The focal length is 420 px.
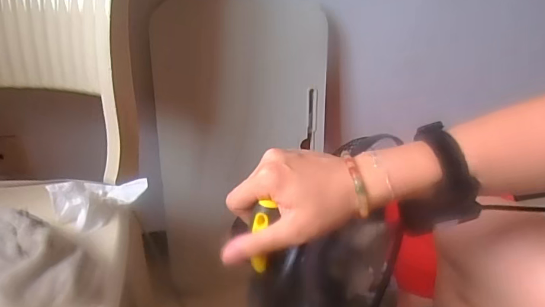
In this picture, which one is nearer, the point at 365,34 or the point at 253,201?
the point at 253,201

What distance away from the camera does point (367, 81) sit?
824 mm

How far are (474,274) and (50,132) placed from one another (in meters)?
0.835

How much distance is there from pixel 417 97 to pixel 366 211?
0.528 metres

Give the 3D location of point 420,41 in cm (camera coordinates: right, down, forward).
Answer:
(24.6, -18.7, 69.4)

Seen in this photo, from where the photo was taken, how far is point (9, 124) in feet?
2.806

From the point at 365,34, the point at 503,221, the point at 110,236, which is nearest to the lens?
the point at 503,221

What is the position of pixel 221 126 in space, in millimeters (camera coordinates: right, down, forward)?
(-118, -63, 968)

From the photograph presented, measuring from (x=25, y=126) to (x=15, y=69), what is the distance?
0.245m

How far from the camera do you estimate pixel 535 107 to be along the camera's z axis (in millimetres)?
344

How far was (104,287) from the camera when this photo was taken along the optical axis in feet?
1.486

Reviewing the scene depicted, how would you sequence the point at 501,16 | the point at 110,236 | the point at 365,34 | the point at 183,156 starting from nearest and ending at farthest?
the point at 110,236
the point at 501,16
the point at 365,34
the point at 183,156

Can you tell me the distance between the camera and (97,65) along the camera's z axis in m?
0.636

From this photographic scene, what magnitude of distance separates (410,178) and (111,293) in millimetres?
340

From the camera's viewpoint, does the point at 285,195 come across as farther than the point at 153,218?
No

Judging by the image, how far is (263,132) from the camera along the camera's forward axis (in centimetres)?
100.0

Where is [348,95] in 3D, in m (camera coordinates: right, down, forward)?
(0.161, -0.122, 0.882)

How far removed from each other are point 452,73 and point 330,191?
51.3cm

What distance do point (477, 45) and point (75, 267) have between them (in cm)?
66.1

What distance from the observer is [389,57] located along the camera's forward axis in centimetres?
75.3

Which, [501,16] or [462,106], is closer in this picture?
[501,16]

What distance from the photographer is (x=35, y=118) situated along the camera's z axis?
859 millimetres

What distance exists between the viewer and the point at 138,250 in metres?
0.964
